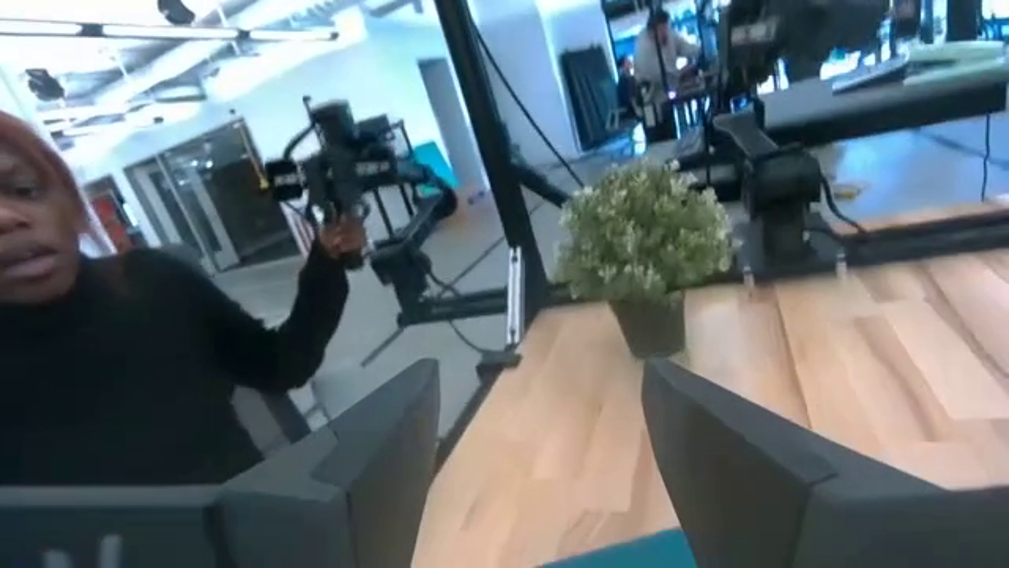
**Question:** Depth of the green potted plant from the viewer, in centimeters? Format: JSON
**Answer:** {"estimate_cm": 49.6}

